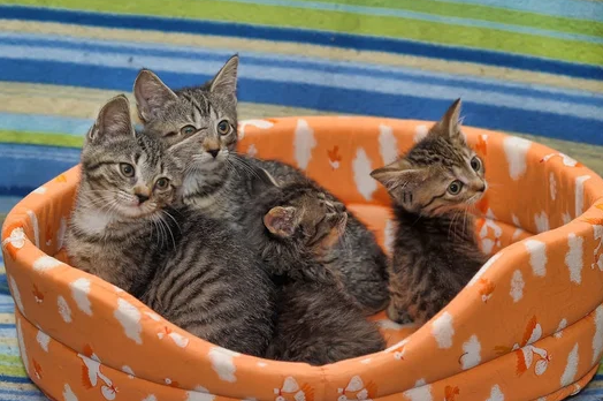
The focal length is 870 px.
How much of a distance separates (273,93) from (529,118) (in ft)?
3.72

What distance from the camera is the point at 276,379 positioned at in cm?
222

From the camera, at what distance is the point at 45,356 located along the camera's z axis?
8.53 ft

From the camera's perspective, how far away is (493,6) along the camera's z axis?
150 inches

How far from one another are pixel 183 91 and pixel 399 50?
1106mm

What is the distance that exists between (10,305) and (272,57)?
1529 mm

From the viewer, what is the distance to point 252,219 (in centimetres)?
300

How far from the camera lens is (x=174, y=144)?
2905mm

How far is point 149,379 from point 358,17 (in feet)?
6.76

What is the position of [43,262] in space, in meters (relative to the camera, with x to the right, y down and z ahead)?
(-0.74, 0.18, 2.48)

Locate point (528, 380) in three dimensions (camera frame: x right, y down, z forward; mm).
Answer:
(664, 526, 2553)

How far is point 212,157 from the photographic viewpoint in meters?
2.98

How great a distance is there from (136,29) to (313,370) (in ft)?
7.04

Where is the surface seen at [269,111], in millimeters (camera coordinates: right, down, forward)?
(-142, -401, 3904)

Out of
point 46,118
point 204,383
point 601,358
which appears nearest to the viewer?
point 204,383

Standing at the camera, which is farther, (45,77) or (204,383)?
(45,77)

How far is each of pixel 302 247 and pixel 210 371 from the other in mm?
760

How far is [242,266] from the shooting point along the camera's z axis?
8.68 feet

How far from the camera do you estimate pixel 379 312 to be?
3.29 metres

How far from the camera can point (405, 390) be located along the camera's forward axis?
92.0 inches

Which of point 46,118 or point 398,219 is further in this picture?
point 46,118

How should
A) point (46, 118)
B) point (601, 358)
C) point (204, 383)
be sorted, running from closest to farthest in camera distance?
point (204, 383)
point (601, 358)
point (46, 118)

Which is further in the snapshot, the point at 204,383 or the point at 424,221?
the point at 424,221
